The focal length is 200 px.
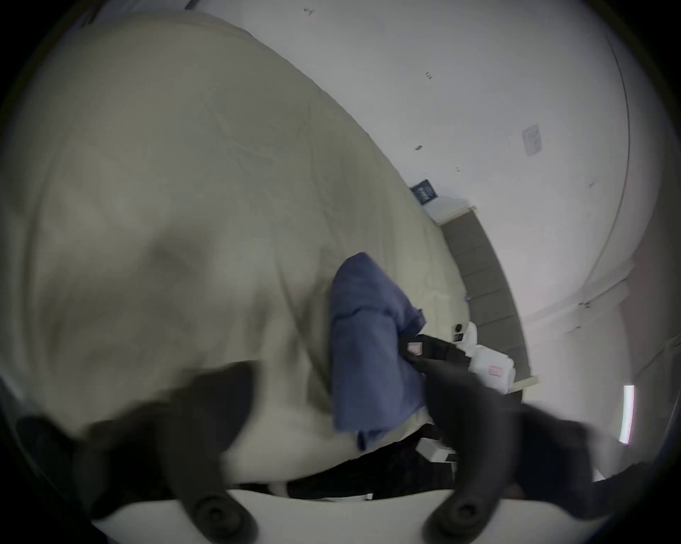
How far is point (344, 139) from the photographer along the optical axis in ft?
1.544

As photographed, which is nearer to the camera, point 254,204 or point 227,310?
point 227,310

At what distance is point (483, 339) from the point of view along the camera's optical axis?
80.3cm

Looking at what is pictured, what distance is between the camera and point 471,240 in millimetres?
1097

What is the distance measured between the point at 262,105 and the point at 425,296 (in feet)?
1.801

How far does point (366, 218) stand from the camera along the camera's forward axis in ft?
1.178

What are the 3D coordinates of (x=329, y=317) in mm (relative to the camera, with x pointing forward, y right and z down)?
(197, -11, 45)

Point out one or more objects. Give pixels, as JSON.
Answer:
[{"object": "shirt", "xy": [364, 352]}]

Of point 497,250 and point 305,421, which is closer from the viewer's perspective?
point 305,421

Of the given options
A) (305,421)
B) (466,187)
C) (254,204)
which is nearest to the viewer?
(305,421)

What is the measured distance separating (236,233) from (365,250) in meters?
0.203

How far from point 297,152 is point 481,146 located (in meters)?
1.257

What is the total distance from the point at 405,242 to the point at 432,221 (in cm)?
81.8

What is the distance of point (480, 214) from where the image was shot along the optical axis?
1.302 meters

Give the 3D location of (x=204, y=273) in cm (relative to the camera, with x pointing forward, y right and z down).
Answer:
(11.5, -9.2, 0.1)

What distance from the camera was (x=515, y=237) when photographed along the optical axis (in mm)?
1434

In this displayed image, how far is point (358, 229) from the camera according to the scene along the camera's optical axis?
31.6cm

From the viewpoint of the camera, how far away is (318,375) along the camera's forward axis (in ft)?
0.523
